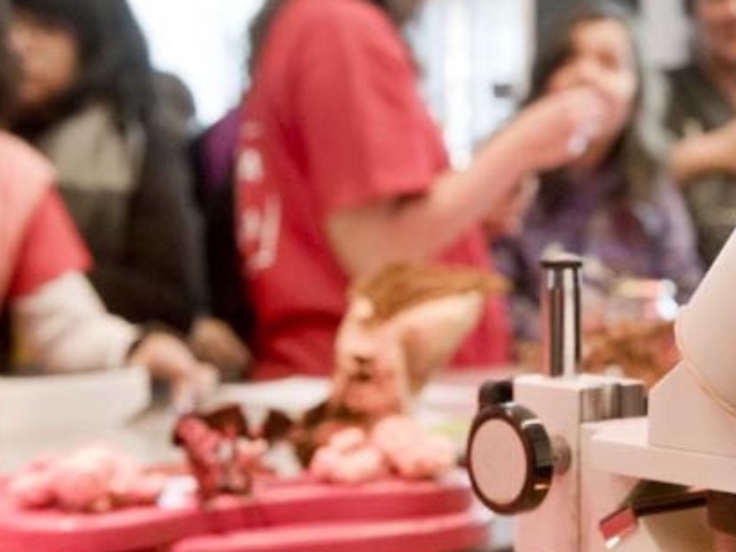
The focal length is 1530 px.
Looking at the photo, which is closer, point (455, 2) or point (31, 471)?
point (31, 471)

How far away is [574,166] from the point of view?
2.93 metres

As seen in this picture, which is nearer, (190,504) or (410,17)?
(190,504)

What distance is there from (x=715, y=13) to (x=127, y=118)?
1277 millimetres

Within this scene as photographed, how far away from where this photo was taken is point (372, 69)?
7.08 ft

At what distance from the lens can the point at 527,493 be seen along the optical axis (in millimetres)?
677

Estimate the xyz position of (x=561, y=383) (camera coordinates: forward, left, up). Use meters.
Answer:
(0.70, -0.09, -0.05)

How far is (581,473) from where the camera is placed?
68cm

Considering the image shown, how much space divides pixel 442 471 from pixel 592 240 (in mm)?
1660

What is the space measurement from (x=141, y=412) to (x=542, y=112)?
0.76m

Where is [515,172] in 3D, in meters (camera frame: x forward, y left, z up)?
(2.29, -0.22, 0.16)

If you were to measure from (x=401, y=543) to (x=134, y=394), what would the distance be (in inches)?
31.6

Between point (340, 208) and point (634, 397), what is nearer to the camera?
point (634, 397)

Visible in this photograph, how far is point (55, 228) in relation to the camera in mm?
2341

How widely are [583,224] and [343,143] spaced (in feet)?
2.82

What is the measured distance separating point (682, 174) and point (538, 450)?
247cm

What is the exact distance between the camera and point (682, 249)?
115 inches

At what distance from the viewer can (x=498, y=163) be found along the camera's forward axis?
2280 millimetres

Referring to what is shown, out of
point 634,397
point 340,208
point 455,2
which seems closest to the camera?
point 634,397

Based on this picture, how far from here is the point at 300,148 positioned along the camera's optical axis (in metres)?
2.27

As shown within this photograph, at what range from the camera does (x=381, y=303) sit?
1565 mm

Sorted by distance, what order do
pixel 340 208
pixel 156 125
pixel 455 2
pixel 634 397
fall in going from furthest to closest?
pixel 455 2, pixel 156 125, pixel 340 208, pixel 634 397

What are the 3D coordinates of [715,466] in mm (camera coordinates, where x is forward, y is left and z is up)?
(588, -136, -75)
